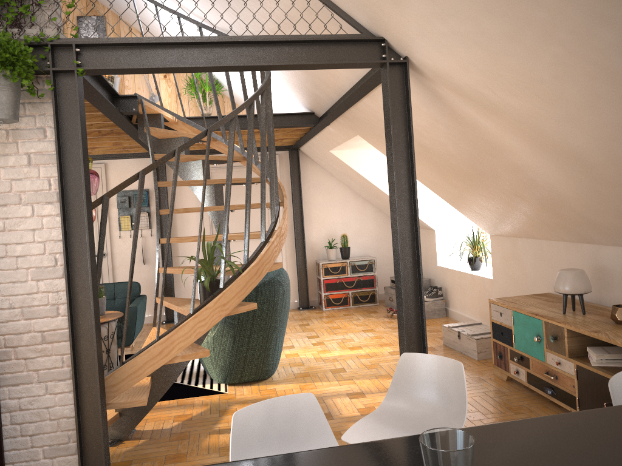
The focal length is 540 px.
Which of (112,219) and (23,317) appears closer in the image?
(23,317)

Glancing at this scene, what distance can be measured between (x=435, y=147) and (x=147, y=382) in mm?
2764

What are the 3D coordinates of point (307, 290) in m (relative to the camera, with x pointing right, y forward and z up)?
(-0.06, 7.96, -1.20)

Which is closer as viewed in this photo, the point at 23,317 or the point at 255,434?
the point at 255,434

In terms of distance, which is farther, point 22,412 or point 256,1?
point 256,1

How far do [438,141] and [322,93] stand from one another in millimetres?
1271

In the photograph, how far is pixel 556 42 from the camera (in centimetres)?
230

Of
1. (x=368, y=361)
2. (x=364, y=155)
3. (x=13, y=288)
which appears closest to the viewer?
(x=13, y=288)

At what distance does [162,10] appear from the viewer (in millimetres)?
6009

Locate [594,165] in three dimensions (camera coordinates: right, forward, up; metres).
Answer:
(1.59, 3.02, 0.25)

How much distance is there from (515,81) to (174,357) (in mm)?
2488

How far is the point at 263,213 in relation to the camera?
3881 millimetres

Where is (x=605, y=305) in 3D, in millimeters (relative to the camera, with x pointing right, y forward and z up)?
(2180, 3986, -707)

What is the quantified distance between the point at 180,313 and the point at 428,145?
7.67 feet

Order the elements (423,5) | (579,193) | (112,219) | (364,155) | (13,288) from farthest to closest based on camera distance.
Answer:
(112,219)
(364,155)
(579,193)
(13,288)
(423,5)

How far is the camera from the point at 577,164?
3131mm

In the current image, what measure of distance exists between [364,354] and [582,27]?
12.9 ft

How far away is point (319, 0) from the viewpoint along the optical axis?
3.25m

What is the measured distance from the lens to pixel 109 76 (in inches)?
281

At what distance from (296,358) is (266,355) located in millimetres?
788

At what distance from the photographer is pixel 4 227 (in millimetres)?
2974

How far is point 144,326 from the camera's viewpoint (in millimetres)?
7435

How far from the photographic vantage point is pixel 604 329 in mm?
3308
